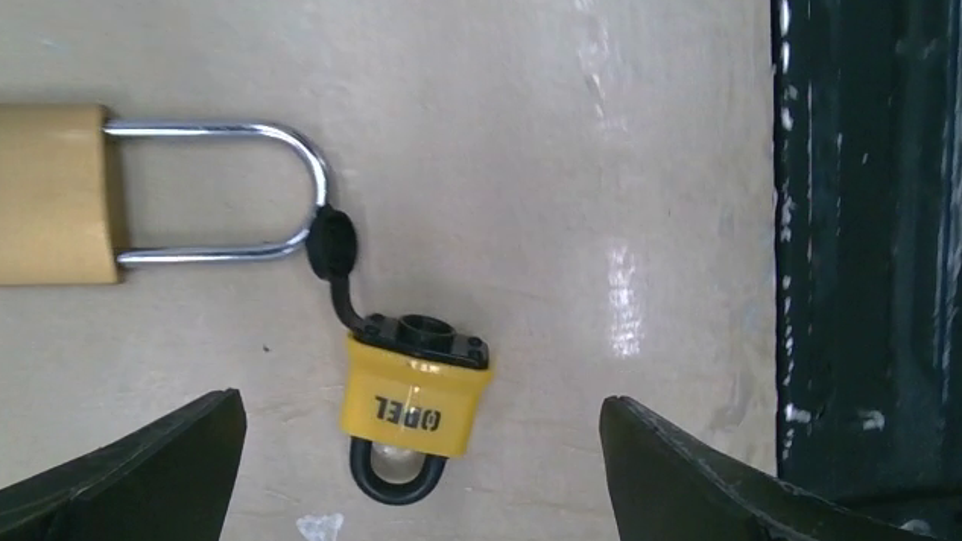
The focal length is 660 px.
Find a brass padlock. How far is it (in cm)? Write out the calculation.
Location: (40, 215)
Endpoints: (137, 120), (137, 265)
Apparent size = 265 - 120 = 145 px
True size ~ 4.6 cm
Depth = focal length * true size / apparent size = 660 * 4.6 / 145 = 20.9 cm
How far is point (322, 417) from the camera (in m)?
0.24
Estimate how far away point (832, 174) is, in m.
0.23
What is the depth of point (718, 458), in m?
0.11
